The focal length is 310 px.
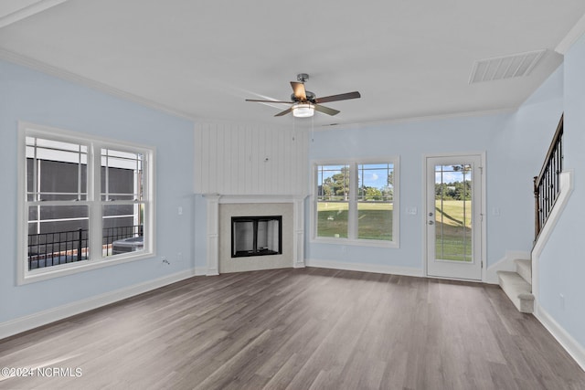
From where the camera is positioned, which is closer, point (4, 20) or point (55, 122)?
point (4, 20)

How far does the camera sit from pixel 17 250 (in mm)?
3207

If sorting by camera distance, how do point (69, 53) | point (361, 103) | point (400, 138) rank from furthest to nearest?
1. point (400, 138)
2. point (361, 103)
3. point (69, 53)

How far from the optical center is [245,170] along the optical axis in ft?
19.3

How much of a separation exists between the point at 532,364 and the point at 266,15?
3.61 m

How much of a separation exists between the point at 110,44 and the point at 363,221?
4.79 m

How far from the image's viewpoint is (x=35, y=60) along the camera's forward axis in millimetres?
3264

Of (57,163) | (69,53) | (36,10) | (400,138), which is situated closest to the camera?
(36,10)

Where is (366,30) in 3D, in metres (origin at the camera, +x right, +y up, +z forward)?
(0.63, 1.42, 2.67)

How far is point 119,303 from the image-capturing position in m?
4.08

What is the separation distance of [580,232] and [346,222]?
379 cm

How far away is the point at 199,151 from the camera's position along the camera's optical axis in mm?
5594

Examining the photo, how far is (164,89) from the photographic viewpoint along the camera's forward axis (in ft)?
13.6

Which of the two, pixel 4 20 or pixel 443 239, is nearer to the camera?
pixel 4 20

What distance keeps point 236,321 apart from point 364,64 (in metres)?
3.16

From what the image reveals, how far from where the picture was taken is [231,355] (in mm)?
2729

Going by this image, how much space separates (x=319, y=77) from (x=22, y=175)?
3.39 m

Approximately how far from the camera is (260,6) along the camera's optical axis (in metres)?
2.34

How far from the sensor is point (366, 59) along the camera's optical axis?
3230mm

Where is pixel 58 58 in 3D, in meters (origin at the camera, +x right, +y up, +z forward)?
(-2.44, 1.42, 3.23)

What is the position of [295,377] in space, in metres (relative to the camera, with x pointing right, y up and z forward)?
(0.02, -1.42, 2.40)

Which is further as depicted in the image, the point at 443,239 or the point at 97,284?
the point at 443,239

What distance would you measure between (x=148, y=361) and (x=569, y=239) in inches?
153
